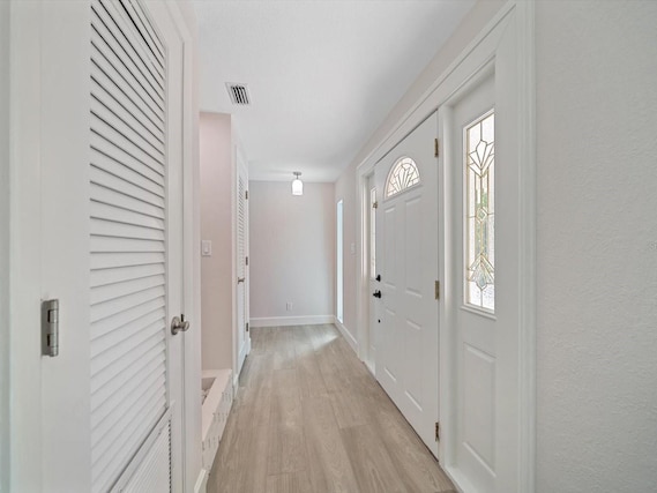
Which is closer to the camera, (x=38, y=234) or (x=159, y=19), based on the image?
(x=38, y=234)

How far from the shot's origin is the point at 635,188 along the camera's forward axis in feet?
2.25

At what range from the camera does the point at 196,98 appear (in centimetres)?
126

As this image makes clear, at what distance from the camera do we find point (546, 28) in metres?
0.89

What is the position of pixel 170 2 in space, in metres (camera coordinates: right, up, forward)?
(-0.56, 0.86, 0.95)

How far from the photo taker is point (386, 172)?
2.35 meters

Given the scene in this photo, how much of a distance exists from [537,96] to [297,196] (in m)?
3.90

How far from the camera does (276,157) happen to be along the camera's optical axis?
344cm

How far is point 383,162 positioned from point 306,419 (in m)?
2.16

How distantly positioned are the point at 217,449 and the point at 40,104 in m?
1.96

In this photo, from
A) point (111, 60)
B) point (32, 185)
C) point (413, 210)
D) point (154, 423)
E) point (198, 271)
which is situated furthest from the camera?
point (413, 210)

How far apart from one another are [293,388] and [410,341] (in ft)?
4.00

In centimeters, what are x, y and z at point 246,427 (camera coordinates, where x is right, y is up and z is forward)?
(-58, -129, 192)

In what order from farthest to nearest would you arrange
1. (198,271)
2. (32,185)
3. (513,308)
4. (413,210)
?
(413,210), (198,271), (513,308), (32,185)

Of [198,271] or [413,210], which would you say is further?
[413,210]

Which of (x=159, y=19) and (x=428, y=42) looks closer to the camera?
(x=159, y=19)

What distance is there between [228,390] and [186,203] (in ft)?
5.17

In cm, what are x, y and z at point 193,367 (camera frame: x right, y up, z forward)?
(-60, -53, 119)

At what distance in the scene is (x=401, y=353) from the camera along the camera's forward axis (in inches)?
82.1

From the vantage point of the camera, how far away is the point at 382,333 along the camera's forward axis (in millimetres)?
2456

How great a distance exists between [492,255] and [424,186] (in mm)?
626

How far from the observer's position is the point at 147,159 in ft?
2.63

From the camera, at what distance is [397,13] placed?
1288mm
